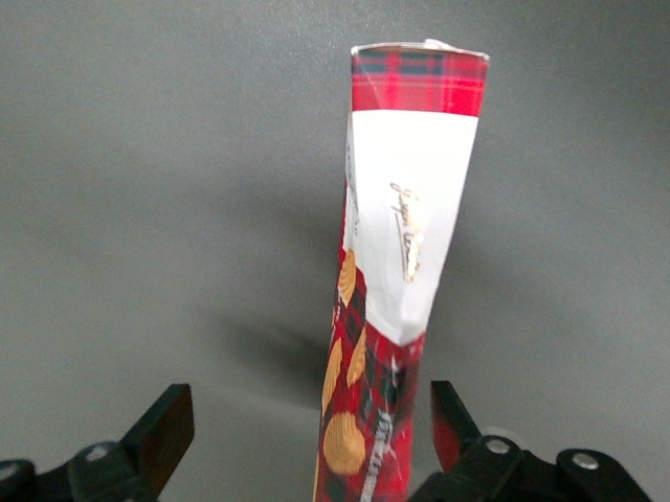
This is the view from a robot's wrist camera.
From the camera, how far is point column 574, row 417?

about 10.5 inches

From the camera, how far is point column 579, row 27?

about 8.0 inches

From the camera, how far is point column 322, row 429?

about 7.7 inches

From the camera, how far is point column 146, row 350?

about 11.0 inches

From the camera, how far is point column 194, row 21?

about 8.6 inches

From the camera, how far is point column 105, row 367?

about 11.2 inches

